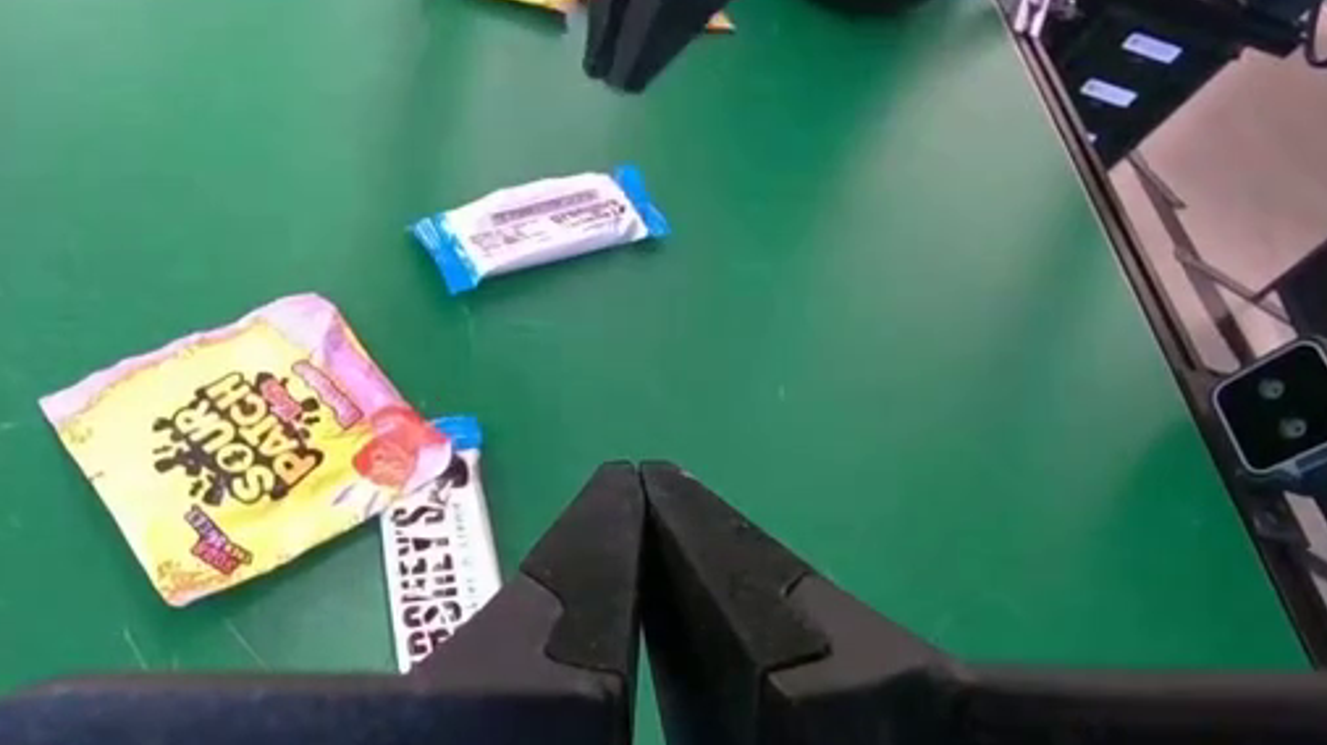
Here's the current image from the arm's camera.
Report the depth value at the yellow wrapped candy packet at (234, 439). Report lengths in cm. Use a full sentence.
The range from the camera to the yellow wrapped candy packet at (234, 439) is 21.8 centimetres.
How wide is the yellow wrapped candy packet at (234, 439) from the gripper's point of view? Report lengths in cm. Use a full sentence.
Width-wise, the yellow wrapped candy packet at (234, 439) comes in at 7.7 centimetres.
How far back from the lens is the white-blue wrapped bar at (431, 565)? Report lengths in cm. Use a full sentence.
The white-blue wrapped bar at (431, 565) has a depth from the camera of 21.6 centimetres.
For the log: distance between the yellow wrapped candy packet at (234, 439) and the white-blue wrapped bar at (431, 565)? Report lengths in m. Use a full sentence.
The estimated distance from the white-blue wrapped bar at (431, 565) to the yellow wrapped candy packet at (234, 439) is 0.060 metres.
